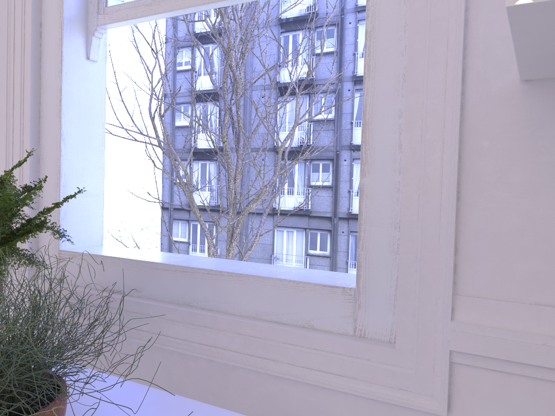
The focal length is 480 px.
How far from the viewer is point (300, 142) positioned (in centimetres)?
482

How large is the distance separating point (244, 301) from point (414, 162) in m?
0.55

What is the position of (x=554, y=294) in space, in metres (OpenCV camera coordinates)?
(0.50, 0.16, 0.86)

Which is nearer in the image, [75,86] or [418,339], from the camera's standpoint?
[418,339]

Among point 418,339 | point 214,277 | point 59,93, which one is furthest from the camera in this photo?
point 59,93

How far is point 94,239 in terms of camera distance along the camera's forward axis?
1.70 meters

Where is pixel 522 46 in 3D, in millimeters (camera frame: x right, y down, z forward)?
(350, -231, 687)

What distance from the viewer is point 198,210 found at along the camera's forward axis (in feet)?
10.1

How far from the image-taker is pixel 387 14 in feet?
3.41

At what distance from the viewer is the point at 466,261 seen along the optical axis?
3.06ft

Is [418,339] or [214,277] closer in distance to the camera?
[418,339]

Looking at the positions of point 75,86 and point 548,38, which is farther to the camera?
point 75,86

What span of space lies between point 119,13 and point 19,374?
4.12 ft

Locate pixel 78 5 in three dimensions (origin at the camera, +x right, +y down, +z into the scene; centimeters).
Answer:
(-66, -67, 160)

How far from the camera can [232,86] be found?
3209mm

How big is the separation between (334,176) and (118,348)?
3478mm

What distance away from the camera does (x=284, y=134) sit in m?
4.90

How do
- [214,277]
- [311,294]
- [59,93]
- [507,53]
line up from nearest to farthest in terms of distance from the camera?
[507,53], [311,294], [214,277], [59,93]

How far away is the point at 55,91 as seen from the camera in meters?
1.57

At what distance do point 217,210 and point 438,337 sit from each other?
449cm

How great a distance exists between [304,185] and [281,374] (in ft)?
12.3

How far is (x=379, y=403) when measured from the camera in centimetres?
102

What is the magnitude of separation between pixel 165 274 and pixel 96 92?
2.44 feet
